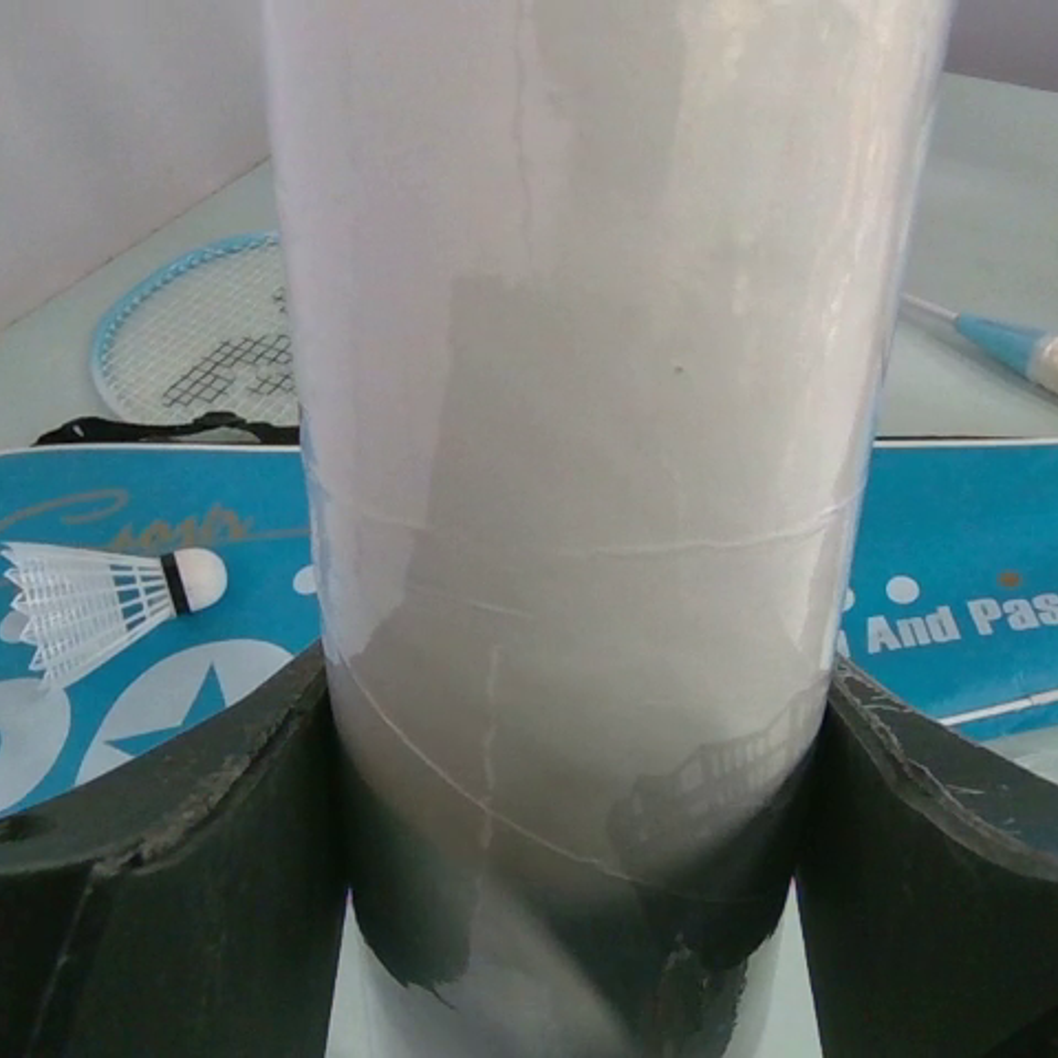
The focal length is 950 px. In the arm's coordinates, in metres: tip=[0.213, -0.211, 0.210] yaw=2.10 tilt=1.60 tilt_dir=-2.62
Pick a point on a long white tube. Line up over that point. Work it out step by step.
Long white tube: at (600, 181)
Spot straight below the gripper: (662, 1001)
Gap right in the picture ≈ 0.013 m (measured in the arm's xy plane; from this camera angle, the point appears left of the landing spot)
Gap up in the picture ≈ -0.023 m (measured in the arm's xy plane; from this camera angle, the point appears above the landing spot)
Picture right, in the arm's axes = (cos(yaw), sin(yaw)) = (cos(2.10), sin(2.10)) = (-0.505, 0.863)
Picture up, in the arm's axes = (-sin(yaw), cos(yaw)) = (-0.863, -0.505)
Move = gap right × picture right + gap up × picture up = 0.013 × (-0.505, 0.863) + (-0.023) × (-0.863, -0.505) = (0.013, 0.023) m
Target = tip + move = (0.213, -0.211) + (0.013, 0.023) = (0.226, -0.188) m
Length of the move = √(0.013² + 0.023²) = 0.026 m
Lined up before the move (within 0.02 m)? 0.026 ≥ 0.02, so no
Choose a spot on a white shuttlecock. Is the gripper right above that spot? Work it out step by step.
White shuttlecock: at (100, 596)
Spot straight below the gripper: (662, 1001)
Gap right in the picture ≈ -0.212 m
Gap up in the picture ≈ 0.143 m
Picture right, in the arm's axes = (cos(yaw), sin(yaw)) = (cos(2.10), sin(2.10)) = (-0.505, 0.863)
Picture up, in the arm's axes = (-sin(yaw), cos(yaw)) = (-0.863, -0.505)
Move = gap right × picture right + gap up × picture up = -0.212 × (-0.505, 0.863) + 0.143 × (-0.863, -0.505) = (-0.016, -0.255) m
Target = tip + move = (0.213, -0.211) + (-0.016, -0.255) = (0.197, -0.466) m
Length of the move = √((-0.016)² + (-0.255)²) = 0.256 m
Lined up (within 0.02 m)? 0.256 ≥ 0.02, so no
